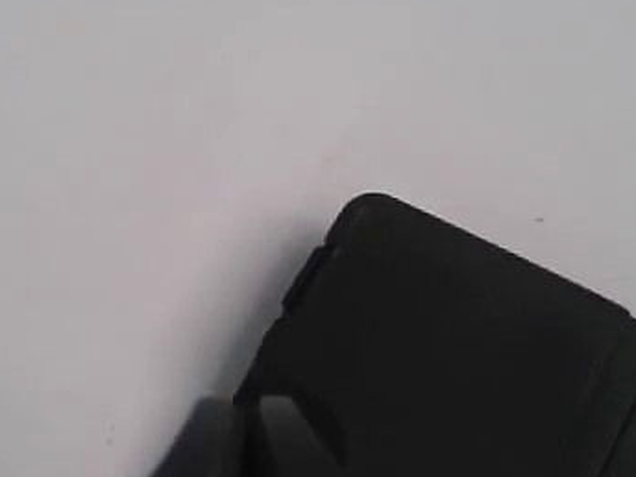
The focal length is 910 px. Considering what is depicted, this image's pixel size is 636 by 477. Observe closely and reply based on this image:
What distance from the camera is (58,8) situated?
1.321 feet

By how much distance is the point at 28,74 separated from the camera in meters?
0.392

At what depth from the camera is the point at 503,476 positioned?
0.911 ft

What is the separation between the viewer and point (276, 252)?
363 mm

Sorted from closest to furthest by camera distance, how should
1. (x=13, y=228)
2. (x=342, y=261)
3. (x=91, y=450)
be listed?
(x=342, y=261)
(x=91, y=450)
(x=13, y=228)

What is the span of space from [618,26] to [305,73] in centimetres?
12.8

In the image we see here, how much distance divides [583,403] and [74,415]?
0.184 meters

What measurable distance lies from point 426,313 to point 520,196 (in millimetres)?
95

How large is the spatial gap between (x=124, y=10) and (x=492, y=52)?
15.9 centimetres

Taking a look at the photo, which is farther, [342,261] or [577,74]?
[577,74]

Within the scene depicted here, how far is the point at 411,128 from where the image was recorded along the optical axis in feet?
1.245

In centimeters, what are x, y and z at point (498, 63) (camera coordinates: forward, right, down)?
(38.8, 7.4, -7.2)

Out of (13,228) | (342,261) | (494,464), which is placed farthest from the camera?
(13,228)

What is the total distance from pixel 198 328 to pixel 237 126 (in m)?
0.088

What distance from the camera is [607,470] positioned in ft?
0.911

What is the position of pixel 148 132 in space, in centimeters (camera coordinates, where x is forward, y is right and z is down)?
(38.1, -7.1, -4.5)

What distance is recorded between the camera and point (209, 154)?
0.378m

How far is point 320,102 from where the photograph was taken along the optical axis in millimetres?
384

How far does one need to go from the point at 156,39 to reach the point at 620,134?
0.641ft

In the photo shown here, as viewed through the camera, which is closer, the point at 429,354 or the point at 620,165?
the point at 429,354

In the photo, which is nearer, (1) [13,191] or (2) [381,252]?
(2) [381,252]

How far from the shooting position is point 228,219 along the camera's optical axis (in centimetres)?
36.8

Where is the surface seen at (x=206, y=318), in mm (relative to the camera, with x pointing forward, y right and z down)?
(355, -44, 32)
